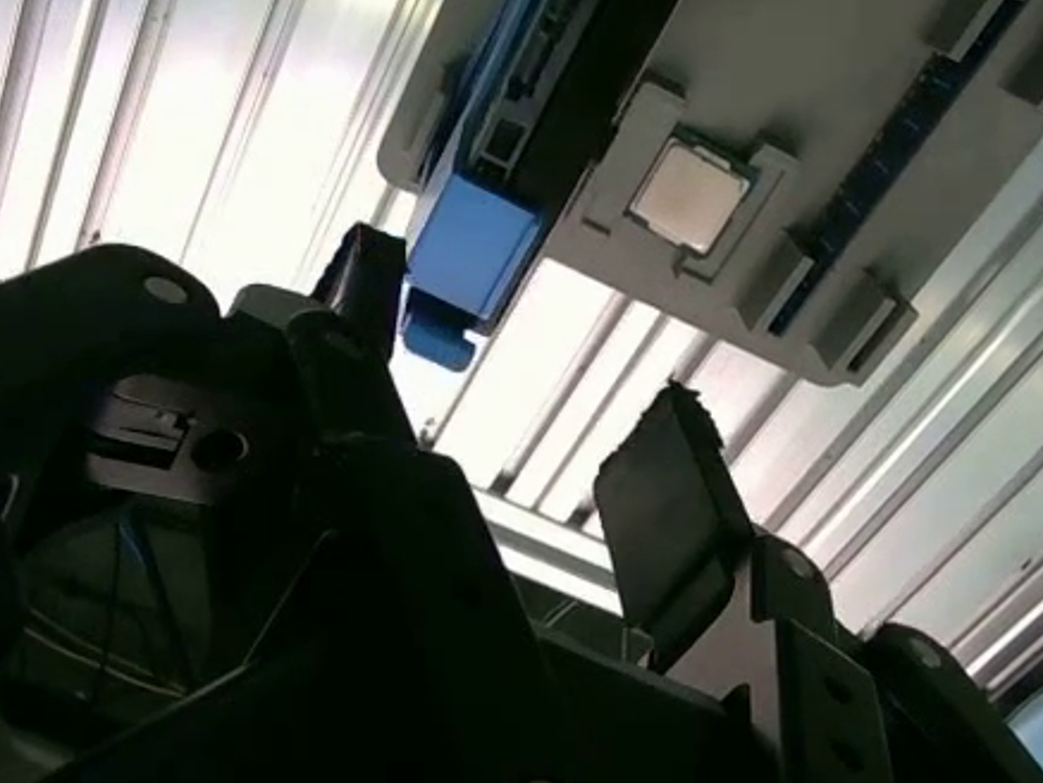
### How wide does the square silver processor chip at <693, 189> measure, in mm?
33 mm

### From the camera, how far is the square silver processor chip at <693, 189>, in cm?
33.7 cm

